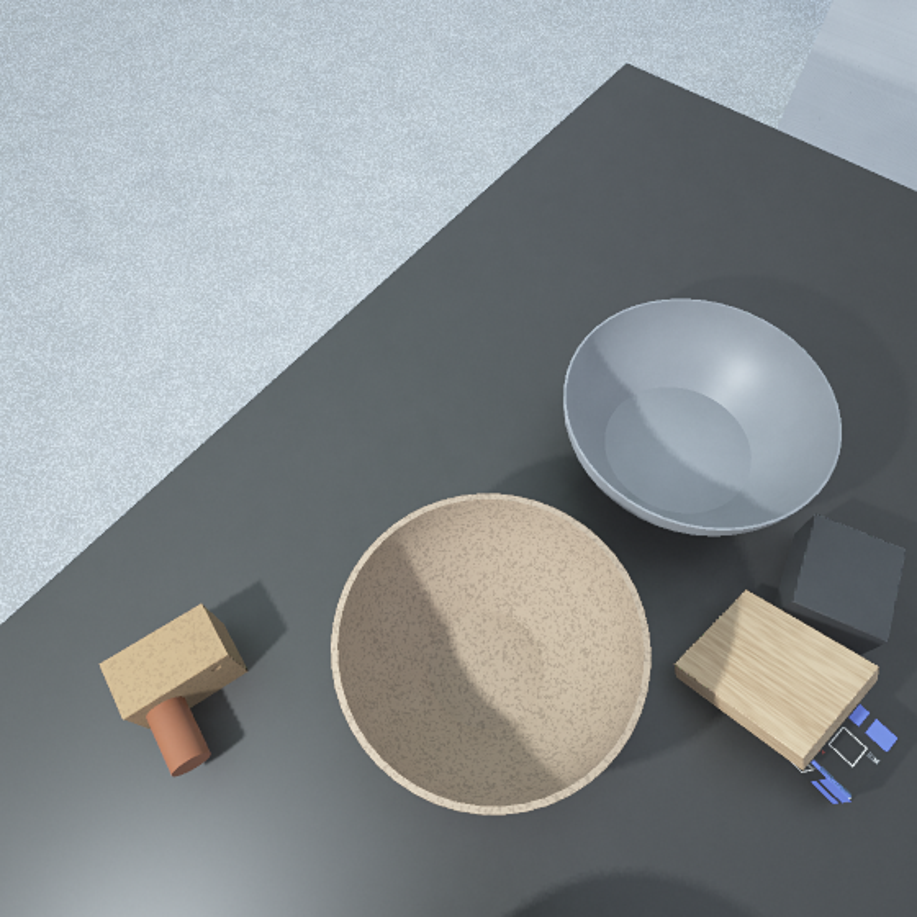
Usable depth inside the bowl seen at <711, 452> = 2.4 in
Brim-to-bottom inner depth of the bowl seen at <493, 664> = 3.1 in
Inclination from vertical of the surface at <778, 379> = 30°
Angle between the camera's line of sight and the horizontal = 61°
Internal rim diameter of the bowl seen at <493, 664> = 6.7 in
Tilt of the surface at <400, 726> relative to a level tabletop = 47°
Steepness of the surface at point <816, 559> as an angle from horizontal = 0°
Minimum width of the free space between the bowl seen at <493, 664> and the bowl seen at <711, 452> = 1.6 in
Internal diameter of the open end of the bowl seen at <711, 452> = 7.3 in
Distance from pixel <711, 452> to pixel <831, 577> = 4.9 in
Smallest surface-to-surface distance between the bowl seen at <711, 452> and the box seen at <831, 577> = 0.6 in
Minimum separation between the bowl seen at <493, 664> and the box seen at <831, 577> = 4.5 in
